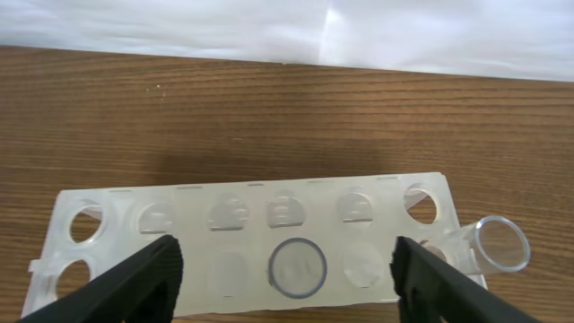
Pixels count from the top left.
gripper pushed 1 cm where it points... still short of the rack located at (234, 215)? Yep
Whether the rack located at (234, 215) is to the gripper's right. Nope
